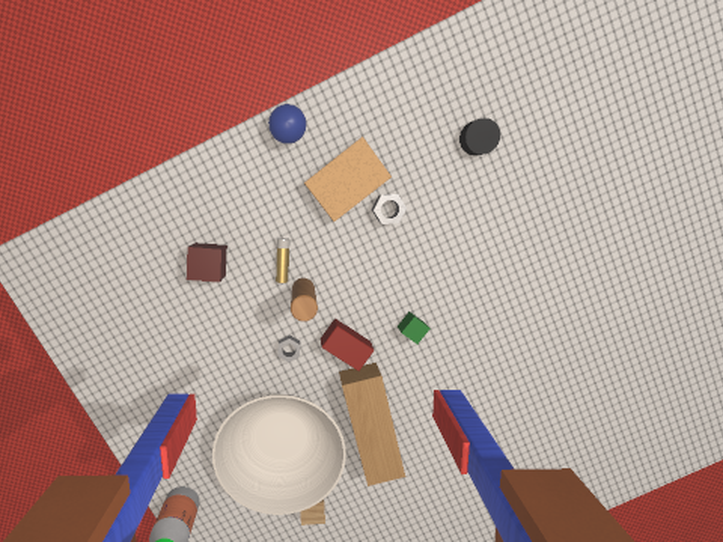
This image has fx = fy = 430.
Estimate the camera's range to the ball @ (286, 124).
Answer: 42.5 cm
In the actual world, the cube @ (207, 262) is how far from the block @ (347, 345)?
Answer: 18.1 cm
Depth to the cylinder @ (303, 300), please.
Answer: 41.5 cm
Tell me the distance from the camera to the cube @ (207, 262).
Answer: 44.2 cm
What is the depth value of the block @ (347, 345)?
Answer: 48.8 cm
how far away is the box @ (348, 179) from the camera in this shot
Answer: 46.0 cm
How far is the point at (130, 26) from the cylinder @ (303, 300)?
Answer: 127.1 cm
